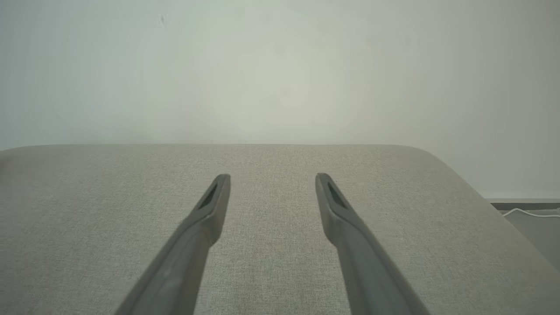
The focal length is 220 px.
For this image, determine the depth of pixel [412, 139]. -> 60.5 centimeters from the camera.
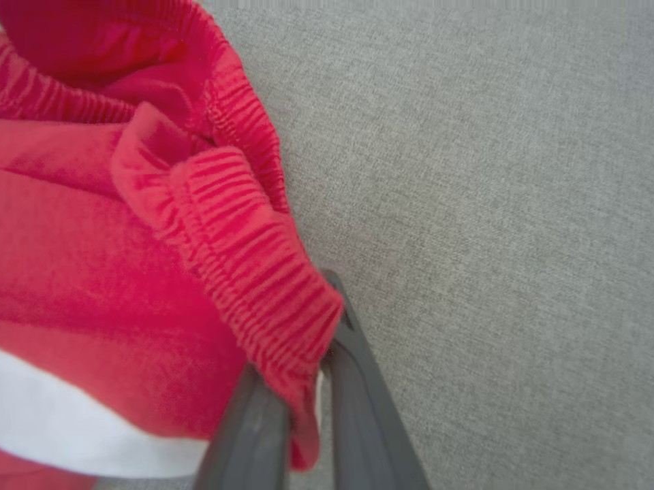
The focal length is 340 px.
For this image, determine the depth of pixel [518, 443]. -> 10.3 centimeters from the camera.
